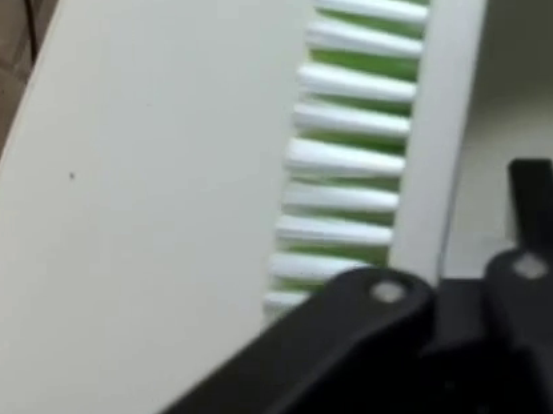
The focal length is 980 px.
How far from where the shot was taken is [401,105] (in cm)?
15.1

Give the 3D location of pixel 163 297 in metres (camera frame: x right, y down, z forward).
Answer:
(-0.024, 0.020, 0.224)

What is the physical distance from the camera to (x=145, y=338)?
0.229 meters

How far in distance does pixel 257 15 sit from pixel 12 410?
0.115 metres

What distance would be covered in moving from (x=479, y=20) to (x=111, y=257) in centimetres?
11.3

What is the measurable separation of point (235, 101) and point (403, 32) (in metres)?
0.062

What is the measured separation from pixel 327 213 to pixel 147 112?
2.86 inches

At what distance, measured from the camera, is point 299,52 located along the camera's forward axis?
0.197m

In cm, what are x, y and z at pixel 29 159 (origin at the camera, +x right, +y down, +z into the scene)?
(-5.4, -1.1, 23.0)

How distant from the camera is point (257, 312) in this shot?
0.707 feet

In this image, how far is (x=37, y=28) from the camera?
113.0cm

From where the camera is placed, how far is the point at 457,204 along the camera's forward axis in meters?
0.190

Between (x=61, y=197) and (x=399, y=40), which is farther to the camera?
(x=61, y=197)

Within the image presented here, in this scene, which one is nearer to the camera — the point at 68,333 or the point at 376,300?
the point at 376,300

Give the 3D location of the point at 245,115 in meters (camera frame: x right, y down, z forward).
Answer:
(-0.006, -0.019, 0.206)

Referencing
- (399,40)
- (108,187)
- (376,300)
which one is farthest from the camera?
(108,187)

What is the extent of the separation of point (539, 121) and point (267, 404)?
0.324 feet

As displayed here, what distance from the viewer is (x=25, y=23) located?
113.5 cm

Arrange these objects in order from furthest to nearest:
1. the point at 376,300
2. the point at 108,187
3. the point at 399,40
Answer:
the point at 108,187 → the point at 399,40 → the point at 376,300

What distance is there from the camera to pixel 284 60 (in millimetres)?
199

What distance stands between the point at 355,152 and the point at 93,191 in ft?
0.293

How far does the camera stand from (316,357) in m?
0.109
